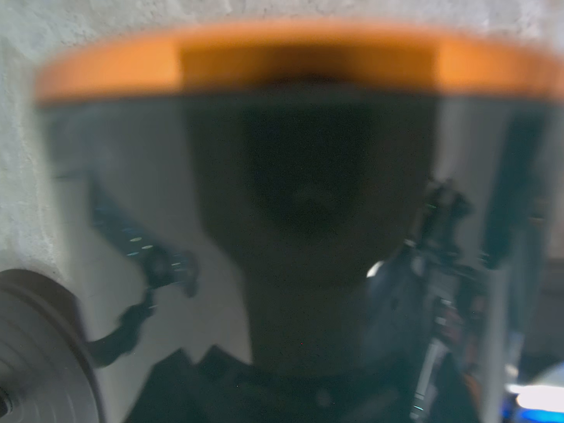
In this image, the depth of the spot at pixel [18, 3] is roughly 113 millimetres.
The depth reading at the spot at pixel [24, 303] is 136 millimetres.
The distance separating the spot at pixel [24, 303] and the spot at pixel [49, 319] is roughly 14 millimetres.
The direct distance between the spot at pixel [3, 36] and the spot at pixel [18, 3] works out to 16 millimetres.
